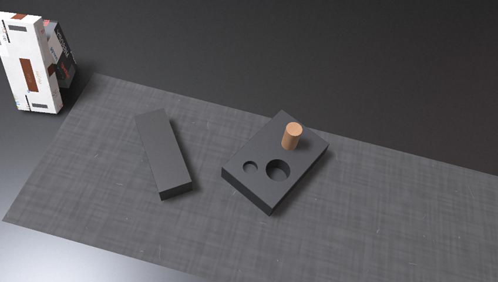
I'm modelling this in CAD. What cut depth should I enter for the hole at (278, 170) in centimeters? 2
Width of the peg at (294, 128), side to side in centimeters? 2
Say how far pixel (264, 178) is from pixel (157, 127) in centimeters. 14
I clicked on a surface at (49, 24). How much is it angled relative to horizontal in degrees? 0
